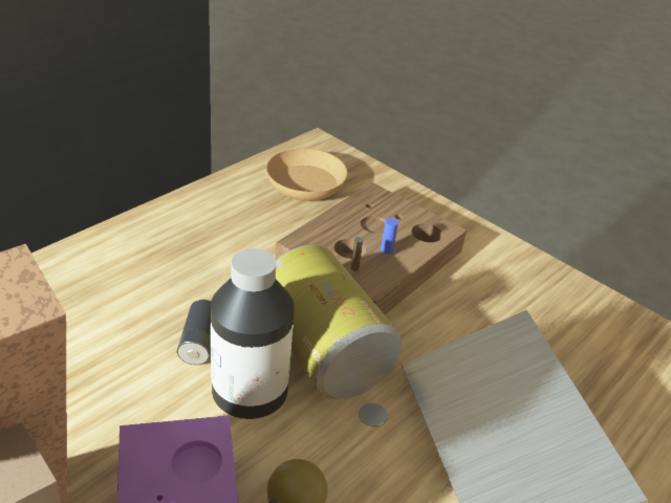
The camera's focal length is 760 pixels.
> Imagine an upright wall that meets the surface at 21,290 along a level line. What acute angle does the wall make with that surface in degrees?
73 degrees.
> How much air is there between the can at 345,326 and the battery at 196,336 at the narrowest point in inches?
1.3 inches.
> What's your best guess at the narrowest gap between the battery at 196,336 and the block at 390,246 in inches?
3.5 inches.
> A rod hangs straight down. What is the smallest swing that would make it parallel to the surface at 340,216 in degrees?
90 degrees.
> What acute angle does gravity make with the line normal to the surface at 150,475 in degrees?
0 degrees.
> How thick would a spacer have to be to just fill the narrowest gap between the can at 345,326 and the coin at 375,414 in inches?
0.3 inches.
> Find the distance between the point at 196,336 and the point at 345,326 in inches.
4.9 inches.
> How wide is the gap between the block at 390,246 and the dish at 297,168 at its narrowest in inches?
1.0 inches.
